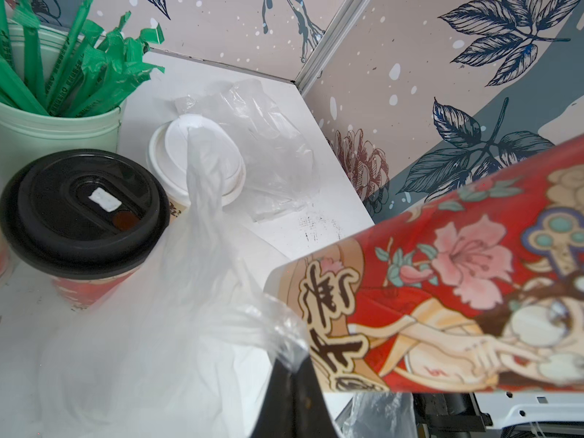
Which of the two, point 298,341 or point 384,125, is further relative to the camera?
point 384,125

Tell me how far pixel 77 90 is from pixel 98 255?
16.2 cm

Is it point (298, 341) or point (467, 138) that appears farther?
point (467, 138)

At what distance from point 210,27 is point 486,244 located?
0.686 m

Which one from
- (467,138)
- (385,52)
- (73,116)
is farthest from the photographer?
(385,52)

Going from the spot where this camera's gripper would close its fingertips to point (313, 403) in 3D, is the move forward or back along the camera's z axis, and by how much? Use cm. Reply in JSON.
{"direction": "back", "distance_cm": 2.9}

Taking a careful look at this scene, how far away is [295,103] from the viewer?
73.0cm

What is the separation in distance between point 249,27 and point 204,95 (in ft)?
0.736

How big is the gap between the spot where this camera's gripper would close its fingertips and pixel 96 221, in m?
0.139

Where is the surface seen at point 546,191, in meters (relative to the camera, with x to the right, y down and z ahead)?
(0.070, -0.007, 0.068)

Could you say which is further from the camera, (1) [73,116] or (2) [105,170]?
(1) [73,116]

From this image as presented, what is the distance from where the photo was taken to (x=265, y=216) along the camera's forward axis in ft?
1.545

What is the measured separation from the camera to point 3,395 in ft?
0.700

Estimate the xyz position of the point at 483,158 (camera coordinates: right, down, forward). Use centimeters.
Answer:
(39.7, -11.8, 51.1)

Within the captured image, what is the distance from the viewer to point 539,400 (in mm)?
300

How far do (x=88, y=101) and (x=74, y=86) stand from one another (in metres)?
0.035

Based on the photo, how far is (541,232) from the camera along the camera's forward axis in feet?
0.214

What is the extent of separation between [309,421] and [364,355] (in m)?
0.035

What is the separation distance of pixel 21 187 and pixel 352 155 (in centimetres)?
71.8

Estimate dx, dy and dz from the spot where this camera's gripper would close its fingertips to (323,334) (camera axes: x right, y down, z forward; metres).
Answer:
(0.013, -0.007, 0.001)

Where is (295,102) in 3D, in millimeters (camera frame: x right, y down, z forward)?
(11, -327, 733)

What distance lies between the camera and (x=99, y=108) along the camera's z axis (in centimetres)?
20.8

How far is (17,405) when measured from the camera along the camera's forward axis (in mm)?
215

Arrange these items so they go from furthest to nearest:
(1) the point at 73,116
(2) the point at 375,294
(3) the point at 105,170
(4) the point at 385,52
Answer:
(4) the point at 385,52
(1) the point at 73,116
(3) the point at 105,170
(2) the point at 375,294

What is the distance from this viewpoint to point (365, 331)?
88 millimetres

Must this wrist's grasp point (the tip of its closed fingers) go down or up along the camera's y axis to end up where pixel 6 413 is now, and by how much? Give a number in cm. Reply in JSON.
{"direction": "down", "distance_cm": 10.7}

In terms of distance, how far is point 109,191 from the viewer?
16.4 cm
